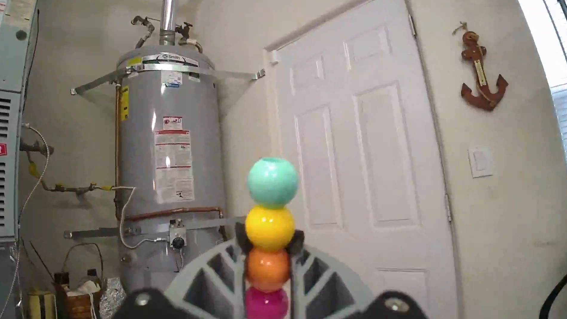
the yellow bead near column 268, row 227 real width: 1.6 centimeters
